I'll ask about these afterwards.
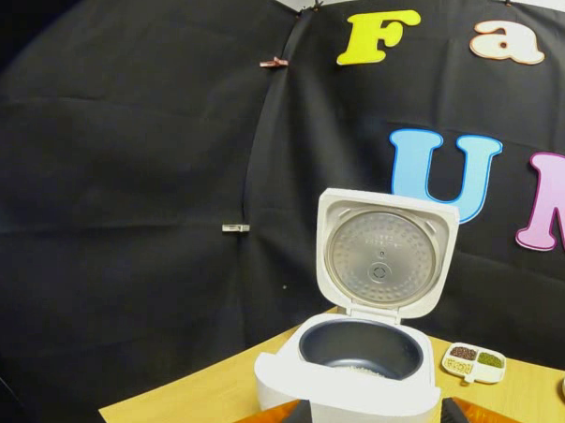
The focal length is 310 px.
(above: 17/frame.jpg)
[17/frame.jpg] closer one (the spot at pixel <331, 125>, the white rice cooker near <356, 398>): the white rice cooker near <356, 398>
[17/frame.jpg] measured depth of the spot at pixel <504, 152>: 25.0 in
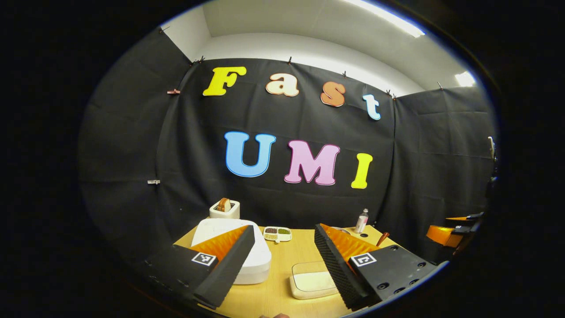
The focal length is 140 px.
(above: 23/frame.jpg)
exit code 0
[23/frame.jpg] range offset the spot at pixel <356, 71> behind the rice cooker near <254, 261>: 26.0 in
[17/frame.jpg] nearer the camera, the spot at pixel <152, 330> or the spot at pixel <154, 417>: the spot at pixel <154, 417>
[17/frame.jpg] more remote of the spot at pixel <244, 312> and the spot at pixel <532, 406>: the spot at pixel <244, 312>
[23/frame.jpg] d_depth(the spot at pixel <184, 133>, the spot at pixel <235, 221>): 10.9 in
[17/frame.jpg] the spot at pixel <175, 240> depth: 36.4 in
